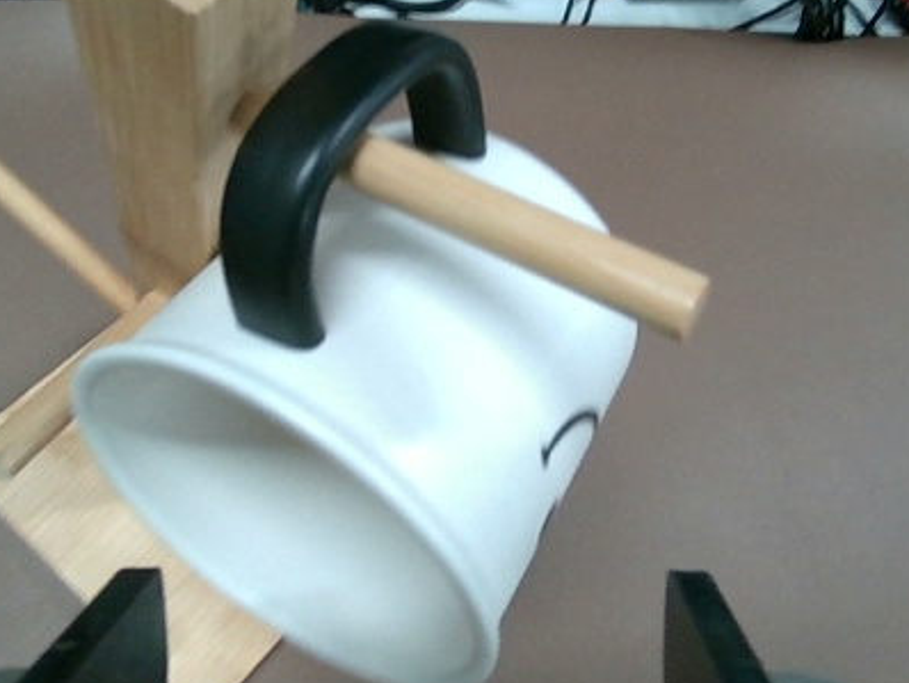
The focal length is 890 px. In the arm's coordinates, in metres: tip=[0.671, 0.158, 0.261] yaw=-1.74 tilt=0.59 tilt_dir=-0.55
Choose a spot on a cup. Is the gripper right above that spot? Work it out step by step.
Cup: pixel (396, 460)
Going straight down, the gripper lands at: (415, 620)
Error right in the image ≈ -0.010 m
Error up in the image ≈ 0.020 m
Image right, in the arm's axes = (cos(yaw), sin(yaw)) = (cos(-1.74), sin(-1.74)) = (-0.168, -0.986)
Image up, in the arm's axes = (-sin(yaw), cos(yaw)) = (0.986, -0.168)
Move = error right × image right + error up × image up = -0.010 × (-0.168, -0.986) + 0.020 × (0.986, -0.168) = (0.021, 0.007) m
Goal = tip + move = (0.671, 0.158) + (0.021, 0.007) = (0.692, 0.165) m
Distance to move = √(0.021² + 0.007²) = 0.022 m
Lined up (within 0.02 m)? 0.022 ≥ 0.02, so no
